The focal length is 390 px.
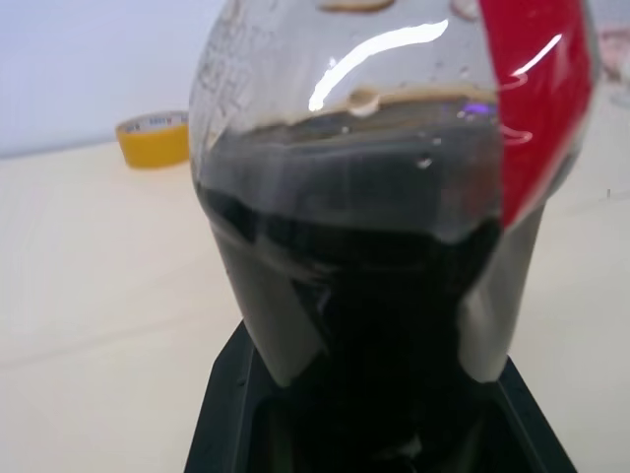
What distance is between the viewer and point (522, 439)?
60mm

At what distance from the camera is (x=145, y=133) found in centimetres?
46.5

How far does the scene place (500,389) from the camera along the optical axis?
67 mm

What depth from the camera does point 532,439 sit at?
0.061m

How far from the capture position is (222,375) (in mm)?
68
